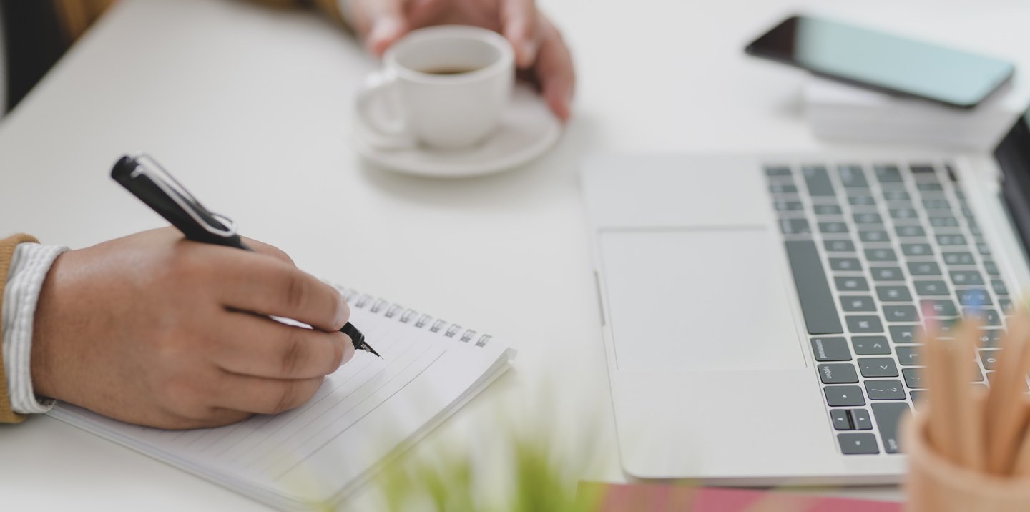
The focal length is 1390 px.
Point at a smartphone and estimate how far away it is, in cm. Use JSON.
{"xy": [883, 62], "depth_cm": 78.7}
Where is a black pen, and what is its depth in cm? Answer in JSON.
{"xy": [189, 212], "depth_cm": 53.0}
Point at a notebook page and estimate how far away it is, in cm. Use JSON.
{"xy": [330, 416], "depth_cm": 56.0}
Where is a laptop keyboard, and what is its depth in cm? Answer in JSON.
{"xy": [883, 282], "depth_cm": 64.0}
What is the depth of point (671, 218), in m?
0.683
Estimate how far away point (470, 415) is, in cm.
57.0
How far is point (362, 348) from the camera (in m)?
0.586
